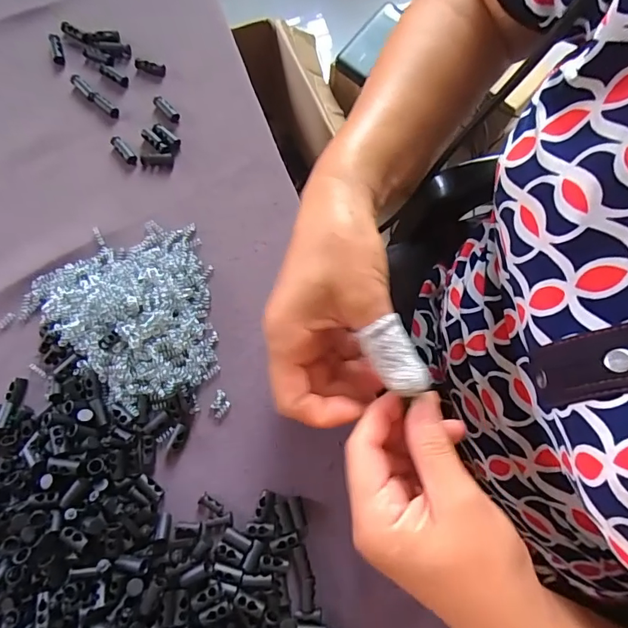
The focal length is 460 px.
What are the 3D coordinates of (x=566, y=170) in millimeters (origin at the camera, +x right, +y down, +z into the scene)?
(116, -66, 212)

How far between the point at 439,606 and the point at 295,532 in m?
0.102

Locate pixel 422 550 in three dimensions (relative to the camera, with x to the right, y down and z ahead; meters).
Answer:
(0.050, 0.109, 0.213)

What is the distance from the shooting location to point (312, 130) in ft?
3.138

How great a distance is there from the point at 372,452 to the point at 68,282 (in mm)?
240

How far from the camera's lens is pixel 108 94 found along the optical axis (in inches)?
14.92

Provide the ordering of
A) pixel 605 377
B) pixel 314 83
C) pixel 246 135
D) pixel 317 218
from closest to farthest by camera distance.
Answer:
pixel 605 377
pixel 317 218
pixel 246 135
pixel 314 83

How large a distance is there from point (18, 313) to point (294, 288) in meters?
0.217

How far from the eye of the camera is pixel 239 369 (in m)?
0.318

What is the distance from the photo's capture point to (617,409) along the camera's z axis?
19.6cm

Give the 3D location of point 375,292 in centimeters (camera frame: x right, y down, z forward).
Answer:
(3.2, -1.1, 24.3)

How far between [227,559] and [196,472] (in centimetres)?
5.5

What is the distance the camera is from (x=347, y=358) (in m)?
0.299

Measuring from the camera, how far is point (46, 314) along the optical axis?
1.060 feet

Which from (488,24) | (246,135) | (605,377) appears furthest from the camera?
(246,135)

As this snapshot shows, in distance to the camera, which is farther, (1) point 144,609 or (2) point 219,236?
(2) point 219,236

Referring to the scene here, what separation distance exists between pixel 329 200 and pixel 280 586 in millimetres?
231

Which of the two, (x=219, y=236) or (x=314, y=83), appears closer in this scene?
(x=219, y=236)

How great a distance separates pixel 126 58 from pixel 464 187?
318 millimetres

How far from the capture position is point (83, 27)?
0.390m

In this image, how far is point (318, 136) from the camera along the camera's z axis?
0.968 meters

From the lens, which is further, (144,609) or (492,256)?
(492,256)

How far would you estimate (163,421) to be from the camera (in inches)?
12.02
